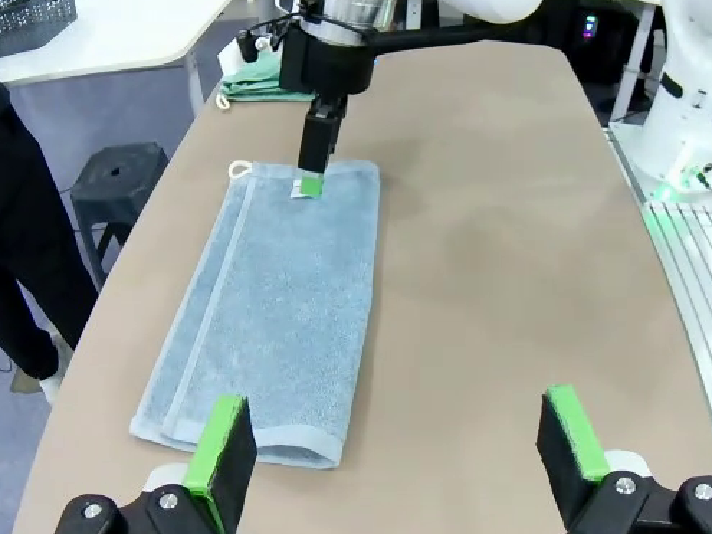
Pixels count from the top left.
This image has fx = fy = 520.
Operator: How far do you reckon the spot at <56, 157> is from the strip at <274, 311>? Roughly is fine. Tell me briefly. If something is missing from the image, reply 'NOT_FOUND'.
Robot: Just about 2.26 meters.
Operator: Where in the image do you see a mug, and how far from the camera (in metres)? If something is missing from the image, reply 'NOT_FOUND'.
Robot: NOT_FOUND
Operator: Depth reading at the spot at <325, 334>? Roughly is fine. Tell me briefly.
Robot: Somewhere near 0.46 meters.
